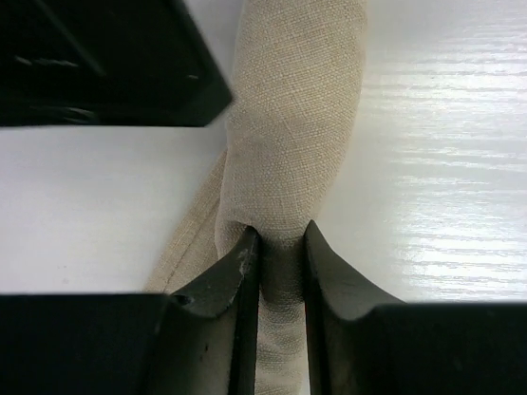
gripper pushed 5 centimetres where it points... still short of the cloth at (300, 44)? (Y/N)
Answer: N
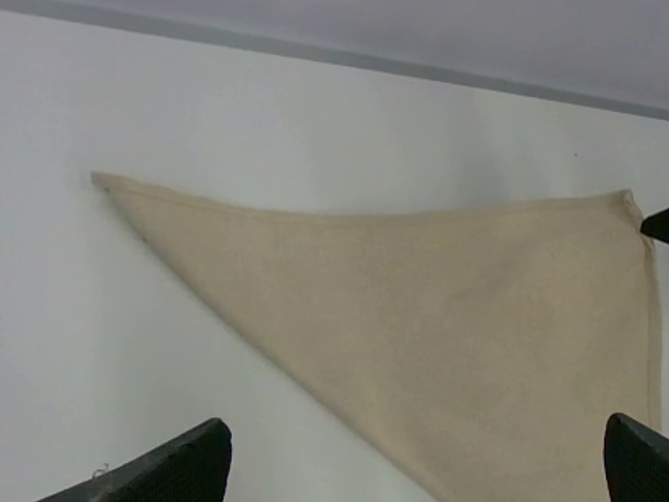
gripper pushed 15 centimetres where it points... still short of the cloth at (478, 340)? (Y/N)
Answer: Y
